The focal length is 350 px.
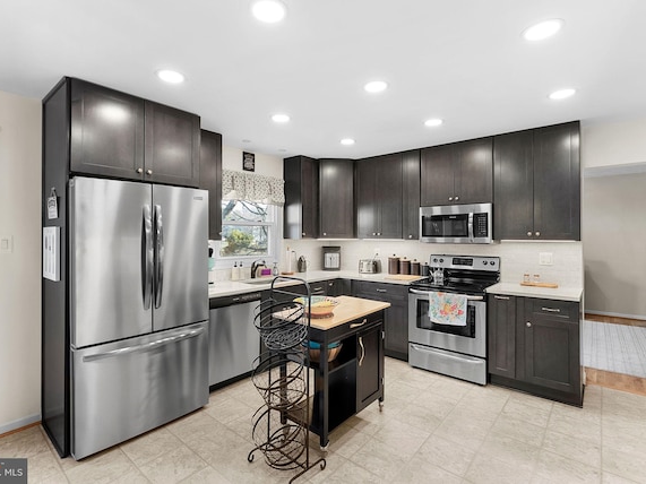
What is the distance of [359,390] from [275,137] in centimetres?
263

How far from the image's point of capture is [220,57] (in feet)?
6.76

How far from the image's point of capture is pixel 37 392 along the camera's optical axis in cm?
264

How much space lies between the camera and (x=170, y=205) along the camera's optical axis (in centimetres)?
263

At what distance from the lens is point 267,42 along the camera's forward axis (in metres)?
1.91

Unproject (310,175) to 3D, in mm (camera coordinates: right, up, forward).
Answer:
(-173, 894, 4700)

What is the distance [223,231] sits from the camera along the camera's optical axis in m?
4.10

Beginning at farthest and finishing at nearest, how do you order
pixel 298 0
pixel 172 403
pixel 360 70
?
pixel 172 403, pixel 360 70, pixel 298 0

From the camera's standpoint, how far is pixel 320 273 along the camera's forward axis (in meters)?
4.82

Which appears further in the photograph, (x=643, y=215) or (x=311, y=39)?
(x=643, y=215)

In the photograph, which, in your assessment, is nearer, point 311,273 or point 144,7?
point 144,7

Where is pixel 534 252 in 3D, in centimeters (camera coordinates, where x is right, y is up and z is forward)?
(225, -11, 380)

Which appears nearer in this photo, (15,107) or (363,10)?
(363,10)

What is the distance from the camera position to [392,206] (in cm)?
459

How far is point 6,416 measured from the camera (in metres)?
2.49

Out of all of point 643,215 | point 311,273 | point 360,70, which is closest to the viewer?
point 360,70

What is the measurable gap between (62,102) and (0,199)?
885 millimetres

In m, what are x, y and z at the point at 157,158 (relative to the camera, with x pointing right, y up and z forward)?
(-1.29, 0.65, 2.67)

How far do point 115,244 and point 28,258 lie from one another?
2.82ft

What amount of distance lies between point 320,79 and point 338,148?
1901mm

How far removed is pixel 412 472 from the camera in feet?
7.13

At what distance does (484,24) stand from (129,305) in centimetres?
274

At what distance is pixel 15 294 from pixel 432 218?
159 inches
